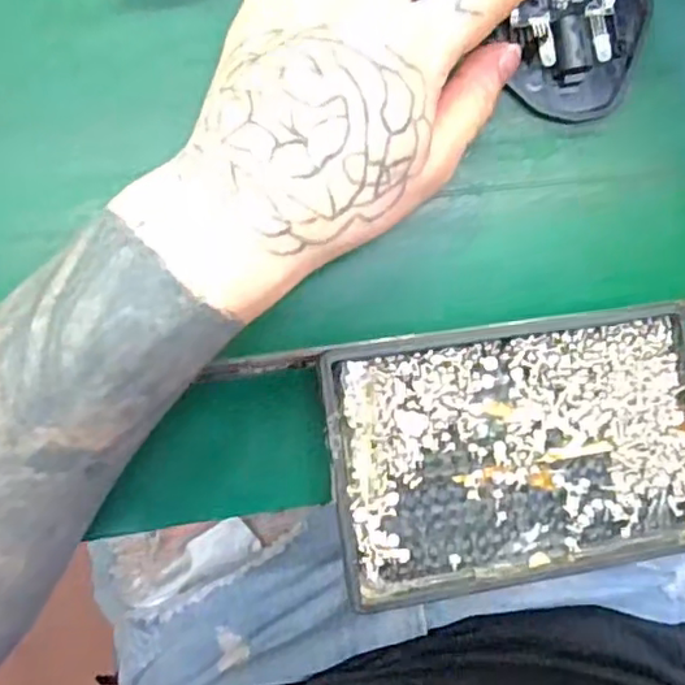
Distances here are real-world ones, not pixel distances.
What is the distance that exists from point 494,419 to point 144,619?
260 mm

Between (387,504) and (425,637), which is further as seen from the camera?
(425,637)

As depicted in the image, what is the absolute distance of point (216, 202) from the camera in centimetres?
21.2

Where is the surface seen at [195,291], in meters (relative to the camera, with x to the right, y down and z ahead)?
(-0.042, -0.015, 0.208)

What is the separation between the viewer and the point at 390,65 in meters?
0.211

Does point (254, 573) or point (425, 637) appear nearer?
point (425, 637)

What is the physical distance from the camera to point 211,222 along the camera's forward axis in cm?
21.1

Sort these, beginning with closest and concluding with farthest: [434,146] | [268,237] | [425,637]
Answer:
[268,237] < [434,146] < [425,637]

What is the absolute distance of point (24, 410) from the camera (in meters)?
0.202

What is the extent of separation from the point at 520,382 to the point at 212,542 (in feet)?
0.726

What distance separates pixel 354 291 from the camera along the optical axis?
0.892ft

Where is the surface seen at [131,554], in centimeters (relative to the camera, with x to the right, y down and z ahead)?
(-12.4, 12.5, 43.7)

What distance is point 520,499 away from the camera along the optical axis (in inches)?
10.49

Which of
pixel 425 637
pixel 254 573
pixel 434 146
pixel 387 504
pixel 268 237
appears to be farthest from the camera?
pixel 254 573

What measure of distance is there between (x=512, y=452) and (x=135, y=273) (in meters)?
0.147

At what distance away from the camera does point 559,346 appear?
26.6 cm

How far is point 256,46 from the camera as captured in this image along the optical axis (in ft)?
0.739

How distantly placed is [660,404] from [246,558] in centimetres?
25.3

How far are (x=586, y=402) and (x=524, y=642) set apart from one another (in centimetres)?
17.8

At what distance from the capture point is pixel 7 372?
205 mm

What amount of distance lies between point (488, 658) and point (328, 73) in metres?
0.304

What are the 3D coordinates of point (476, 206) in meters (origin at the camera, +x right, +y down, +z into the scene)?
(0.052, -0.053, 0.276)

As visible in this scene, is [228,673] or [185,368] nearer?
[185,368]
